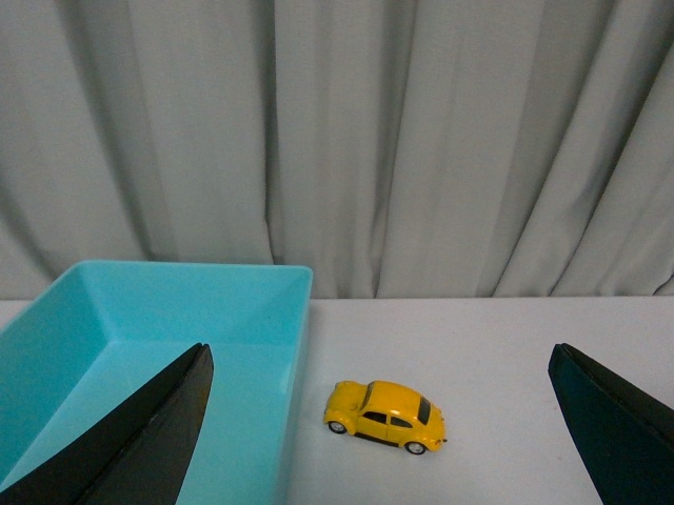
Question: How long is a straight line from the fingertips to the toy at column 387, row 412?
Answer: approximately 10.6 in

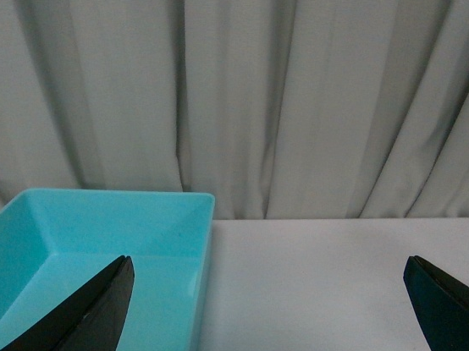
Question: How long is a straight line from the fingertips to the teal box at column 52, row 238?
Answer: approximately 17.5 in

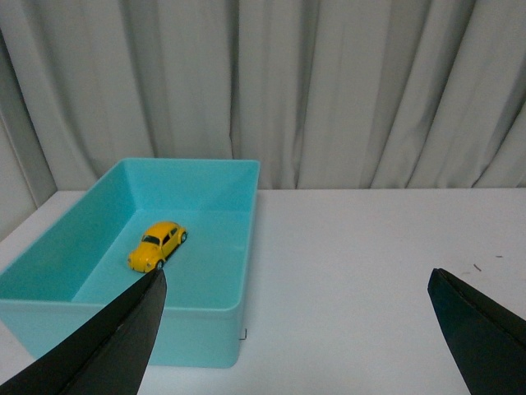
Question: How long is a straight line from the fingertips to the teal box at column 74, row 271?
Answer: approximately 16.5 in

